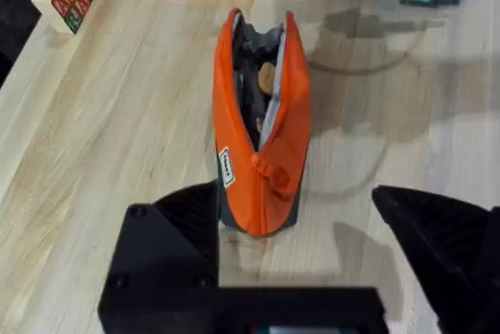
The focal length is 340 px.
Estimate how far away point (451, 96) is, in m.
0.37
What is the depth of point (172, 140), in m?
0.40
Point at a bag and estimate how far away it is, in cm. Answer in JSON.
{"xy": [260, 84], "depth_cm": 36.6}
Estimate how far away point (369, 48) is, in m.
0.41
